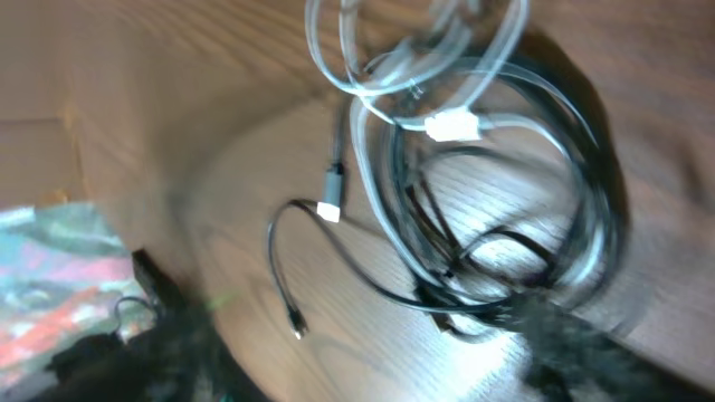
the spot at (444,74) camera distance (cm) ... 19
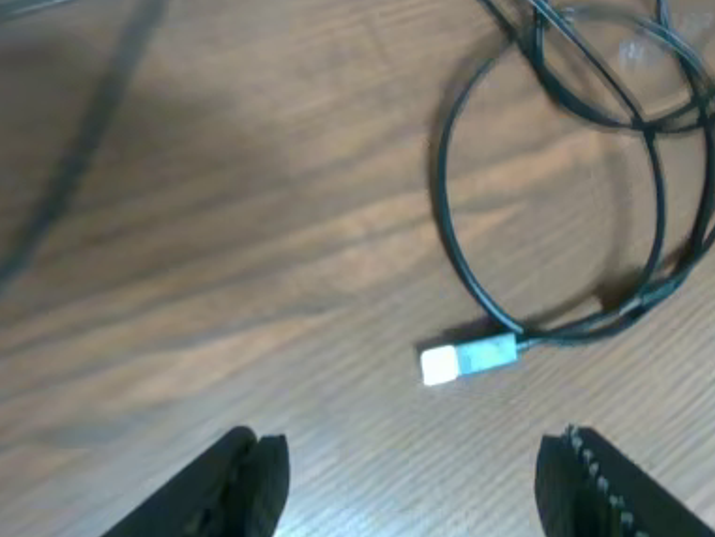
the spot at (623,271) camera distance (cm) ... 29
